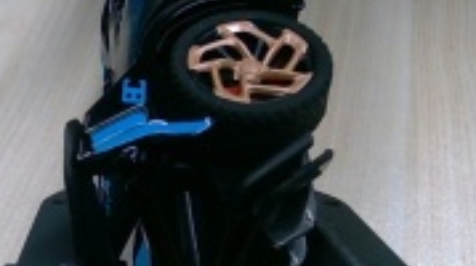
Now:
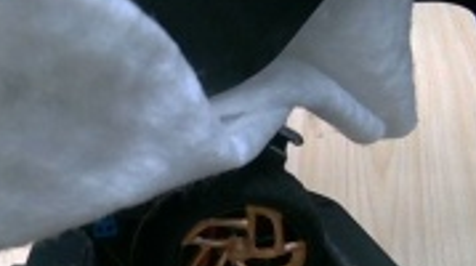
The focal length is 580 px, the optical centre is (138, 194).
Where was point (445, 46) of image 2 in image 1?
out of view
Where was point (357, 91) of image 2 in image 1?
out of view
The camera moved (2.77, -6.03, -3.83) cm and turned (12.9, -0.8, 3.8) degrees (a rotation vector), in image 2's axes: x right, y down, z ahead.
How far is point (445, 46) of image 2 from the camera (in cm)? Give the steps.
In image 1: out of view, so can't triangulate
Depth by eye ≈ 35.4 cm
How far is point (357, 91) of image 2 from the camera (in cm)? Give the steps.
In image 1: out of view, so can't triangulate
Depth by eye ≈ 7.6 cm
